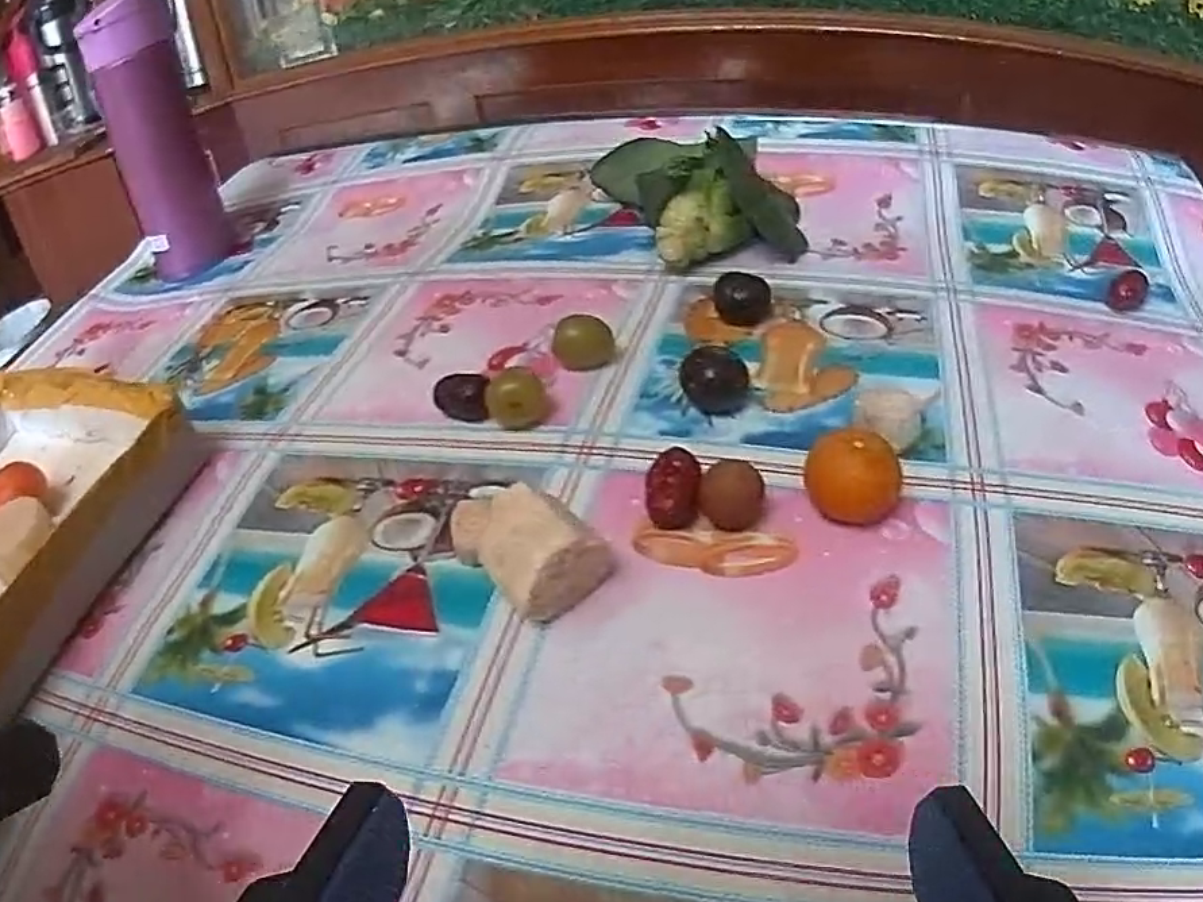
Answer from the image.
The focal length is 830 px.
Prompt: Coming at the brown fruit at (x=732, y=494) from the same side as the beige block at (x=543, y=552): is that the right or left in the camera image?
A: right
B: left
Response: B: left

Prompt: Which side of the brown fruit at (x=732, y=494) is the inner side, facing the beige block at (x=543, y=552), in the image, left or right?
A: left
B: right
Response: A: left

